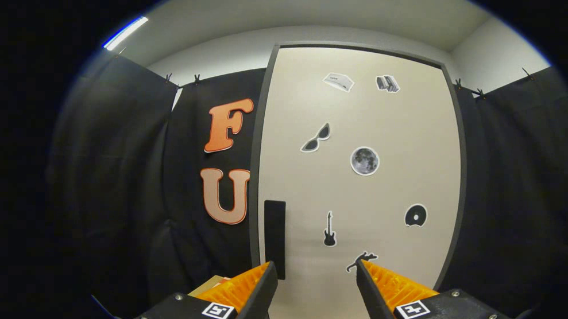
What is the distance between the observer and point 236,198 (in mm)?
805

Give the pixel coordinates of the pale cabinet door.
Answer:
(357, 201)

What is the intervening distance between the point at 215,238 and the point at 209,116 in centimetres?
70.9

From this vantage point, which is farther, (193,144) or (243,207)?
(193,144)

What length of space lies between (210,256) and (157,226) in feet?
1.147

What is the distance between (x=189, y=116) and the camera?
0.973 meters

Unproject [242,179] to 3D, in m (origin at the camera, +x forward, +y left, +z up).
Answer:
(0.812, 0.184, -0.095)

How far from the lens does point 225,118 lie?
90.3 cm

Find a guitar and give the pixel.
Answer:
(329, 230)

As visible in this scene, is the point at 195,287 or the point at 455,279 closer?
the point at 455,279

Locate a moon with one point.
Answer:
[364, 162]

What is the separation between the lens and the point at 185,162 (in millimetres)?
917

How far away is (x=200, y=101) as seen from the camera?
0.981 m

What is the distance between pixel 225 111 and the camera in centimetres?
91.2

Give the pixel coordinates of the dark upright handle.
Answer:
(275,238)

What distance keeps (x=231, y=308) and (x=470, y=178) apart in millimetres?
1114

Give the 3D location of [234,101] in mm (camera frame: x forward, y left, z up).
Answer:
(913, 265, 344)

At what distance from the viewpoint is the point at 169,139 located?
962 millimetres

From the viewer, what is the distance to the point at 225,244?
793 mm

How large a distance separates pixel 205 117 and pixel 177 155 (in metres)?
0.278
